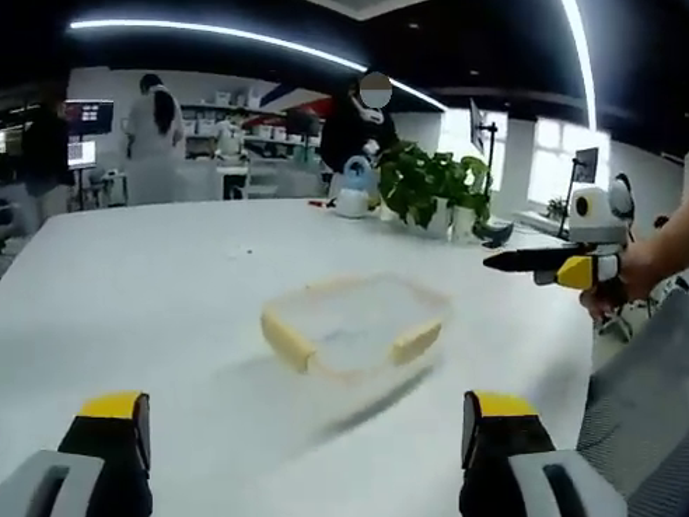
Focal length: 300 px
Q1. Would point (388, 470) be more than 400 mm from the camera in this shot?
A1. nope

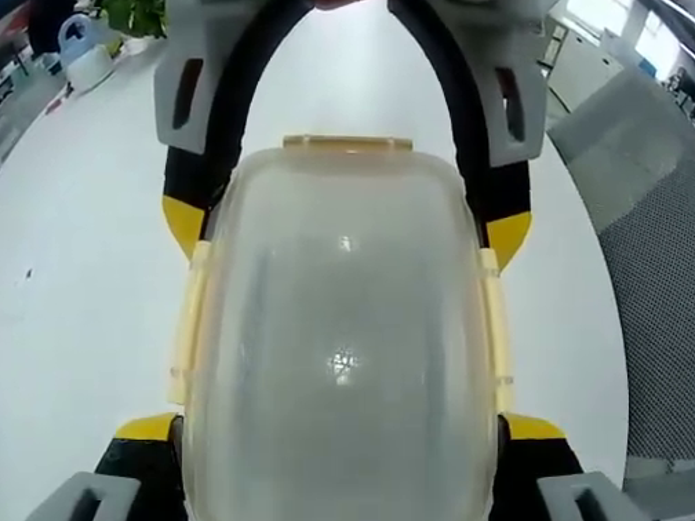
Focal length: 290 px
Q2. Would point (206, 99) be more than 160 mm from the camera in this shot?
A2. nope

